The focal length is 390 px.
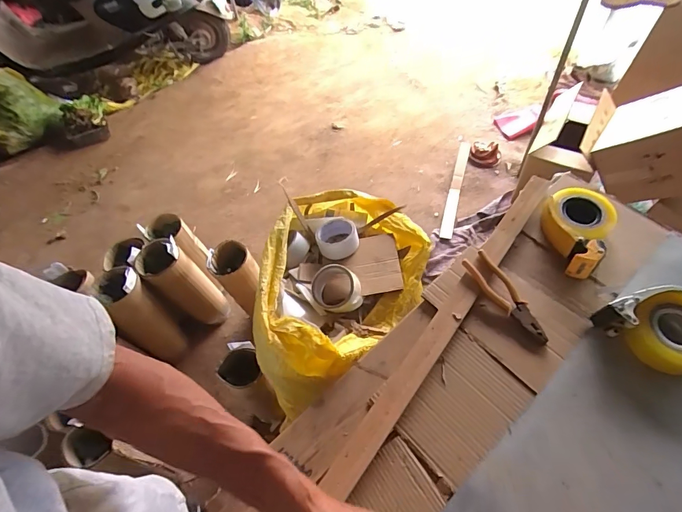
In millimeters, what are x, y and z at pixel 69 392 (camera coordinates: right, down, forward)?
(-215, 108, 321)

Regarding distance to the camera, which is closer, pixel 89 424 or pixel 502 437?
pixel 89 424

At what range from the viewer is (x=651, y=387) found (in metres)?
0.576

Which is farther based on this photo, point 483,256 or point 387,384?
point 483,256

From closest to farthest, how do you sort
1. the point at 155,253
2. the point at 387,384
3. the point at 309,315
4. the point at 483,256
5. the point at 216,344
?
the point at 387,384
the point at 483,256
the point at 309,315
the point at 155,253
the point at 216,344

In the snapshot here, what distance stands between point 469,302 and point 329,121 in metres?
1.639

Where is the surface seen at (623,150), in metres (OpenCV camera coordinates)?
(0.934, -0.348, 1.237)

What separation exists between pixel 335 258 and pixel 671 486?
25.96 inches

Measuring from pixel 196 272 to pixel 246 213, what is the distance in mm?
674

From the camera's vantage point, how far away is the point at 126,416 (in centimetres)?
36.8

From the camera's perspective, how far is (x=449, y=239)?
5.299ft

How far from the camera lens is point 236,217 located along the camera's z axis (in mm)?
1934

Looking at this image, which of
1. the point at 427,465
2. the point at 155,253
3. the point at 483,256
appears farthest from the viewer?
the point at 155,253

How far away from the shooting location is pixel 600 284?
0.672 meters

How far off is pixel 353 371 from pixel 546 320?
34.4cm

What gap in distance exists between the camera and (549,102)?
4.711 feet

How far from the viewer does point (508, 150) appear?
1779 millimetres

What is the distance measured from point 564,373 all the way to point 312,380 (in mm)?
426

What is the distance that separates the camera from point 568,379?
593 millimetres

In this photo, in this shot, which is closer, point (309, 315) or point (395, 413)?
point (395, 413)

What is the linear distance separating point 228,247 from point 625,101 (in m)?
1.569

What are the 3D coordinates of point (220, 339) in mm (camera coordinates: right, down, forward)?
(-477, 330, 1574)

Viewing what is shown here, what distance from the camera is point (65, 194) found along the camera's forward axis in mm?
2150
